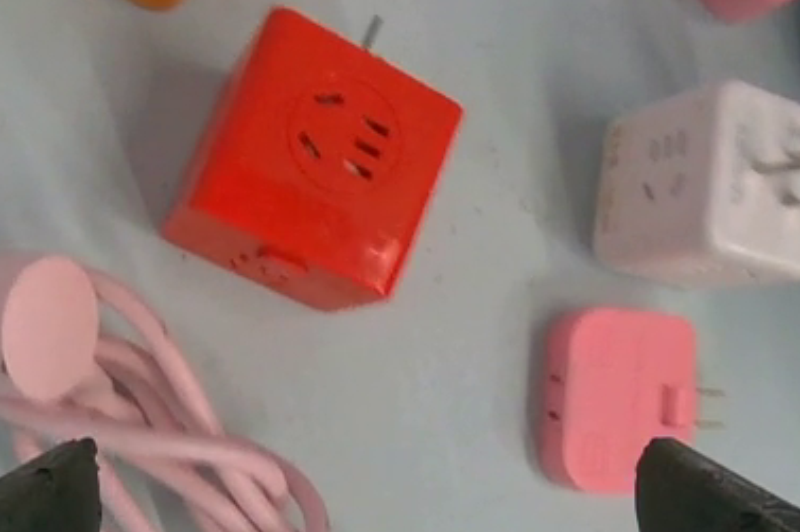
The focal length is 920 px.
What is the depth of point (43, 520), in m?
0.12
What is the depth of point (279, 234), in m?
0.23
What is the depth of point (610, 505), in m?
0.33
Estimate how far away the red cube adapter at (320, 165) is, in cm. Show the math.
Physical span: about 5.9 cm
Edges: (214, 118), (423, 211)
Span in the image = sqrt((423 - 214)^2 + (211 - 118)^2) = 229 px
Depth = focal length * physical span / span in the image = 920 * 5.9 / 229 = 23.7 cm
